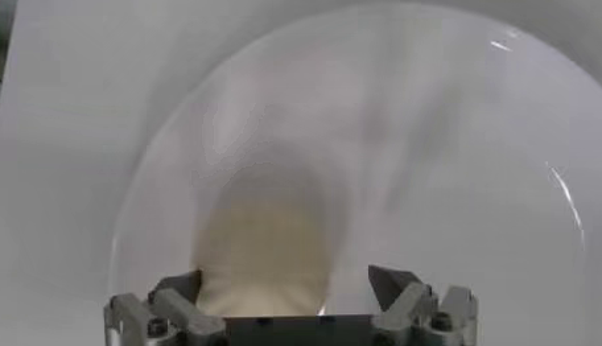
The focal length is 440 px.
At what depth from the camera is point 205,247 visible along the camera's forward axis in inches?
9.71

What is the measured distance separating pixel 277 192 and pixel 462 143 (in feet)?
0.369

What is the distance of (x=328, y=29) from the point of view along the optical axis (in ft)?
0.795

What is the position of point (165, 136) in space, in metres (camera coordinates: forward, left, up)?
(0.233, 0.074, 0.020)

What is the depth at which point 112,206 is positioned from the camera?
255mm

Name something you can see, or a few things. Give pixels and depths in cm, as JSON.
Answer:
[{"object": "baozi", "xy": [272, 244], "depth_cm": 25.1}]

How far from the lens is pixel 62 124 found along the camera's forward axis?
0.841ft

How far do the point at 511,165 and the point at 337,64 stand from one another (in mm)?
119

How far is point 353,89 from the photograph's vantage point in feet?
0.832

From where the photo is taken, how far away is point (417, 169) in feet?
0.855

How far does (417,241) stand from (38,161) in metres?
0.232

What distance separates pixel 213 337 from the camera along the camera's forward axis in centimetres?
14.3

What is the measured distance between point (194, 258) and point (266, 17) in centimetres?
15.0

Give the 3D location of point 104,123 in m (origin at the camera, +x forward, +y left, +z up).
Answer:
(0.258, 0.119, 0.030)

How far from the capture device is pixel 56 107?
0.257 metres
